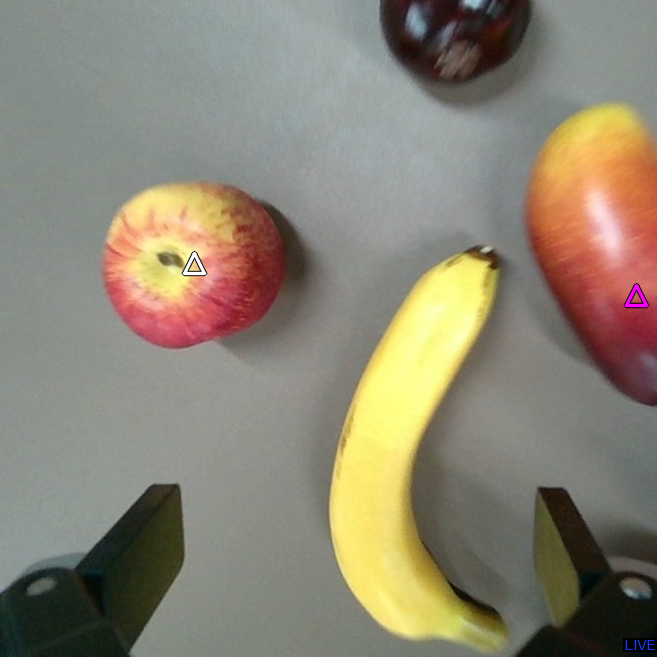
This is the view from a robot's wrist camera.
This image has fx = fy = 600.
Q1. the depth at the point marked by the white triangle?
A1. Looks like 24.2 cm.

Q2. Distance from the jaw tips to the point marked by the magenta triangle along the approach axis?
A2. Approx. 5.7 cm.

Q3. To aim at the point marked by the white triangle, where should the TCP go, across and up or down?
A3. Translate 7.1 cm to the left and 6.7 cm up.

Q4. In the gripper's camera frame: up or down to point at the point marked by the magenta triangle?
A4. Head up to aim at the point marked by the magenta triangle.

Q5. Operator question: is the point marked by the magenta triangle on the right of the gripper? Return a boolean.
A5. true

